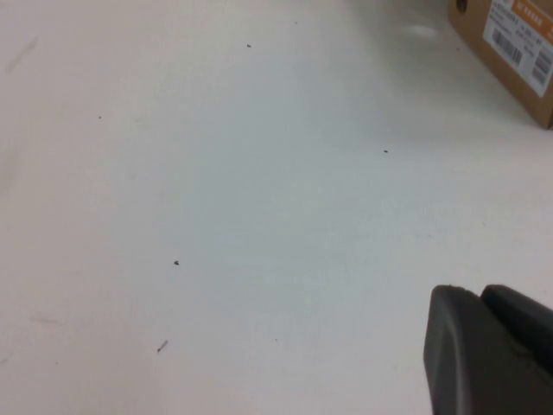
Query: Which lies at the greater depth: the spot at pixel column 322, row 207 or the barcode label located at column 518, row 39?
Result: The barcode label located at column 518, row 39.
Query: Which lies at the greater depth: the spot at pixel column 409, row 334 or the spot at pixel column 177, row 82?
Result: The spot at pixel column 177, row 82.
Query: Which lies at the greater depth: the spot at pixel column 538, row 152 or the spot at pixel column 308, row 76?
Result: The spot at pixel column 308, row 76.
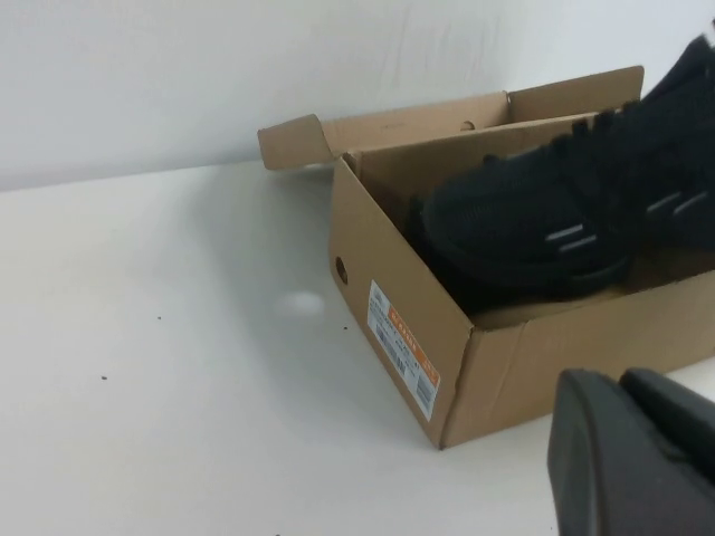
Query: Which lies at the greater depth: the shoe located at column 525, row 225 or the spot at pixel column 349, row 364?
Result: The spot at pixel column 349, row 364.
Query: Which lies at the greater depth: the spot at pixel column 480, row 96 or the label located at column 403, row 351?
Result: The spot at pixel column 480, row 96.
Query: Which lies at the greater depth: the spot at pixel column 161, row 463 or the spot at pixel column 40, row 19?
Result: The spot at pixel column 40, row 19.
